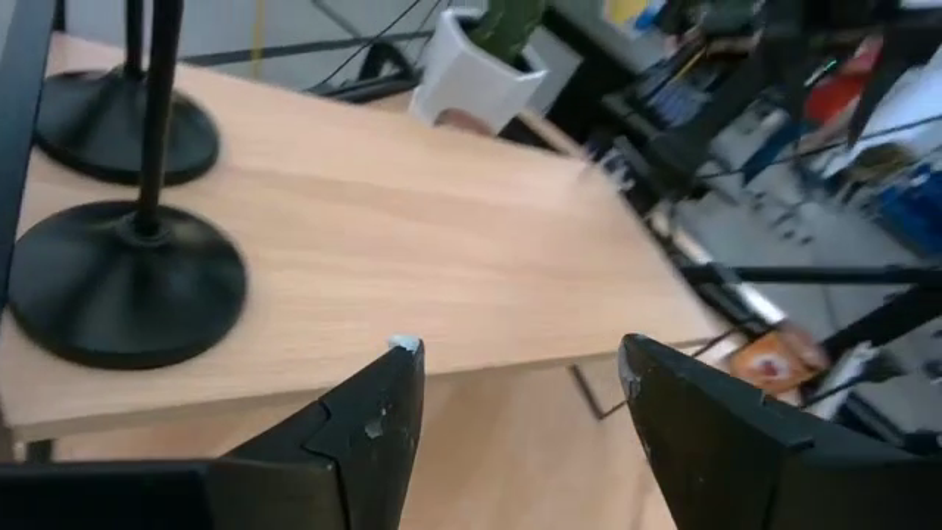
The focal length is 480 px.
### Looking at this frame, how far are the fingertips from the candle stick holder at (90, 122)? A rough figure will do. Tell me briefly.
The distance separating the candle stick holder at (90, 122) from the fingertips is 19 cm.

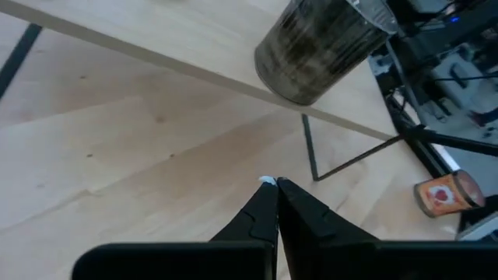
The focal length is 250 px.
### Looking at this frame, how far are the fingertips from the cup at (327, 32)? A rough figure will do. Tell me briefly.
The distance separating the cup at (327, 32) from the fingertips is 12 cm.

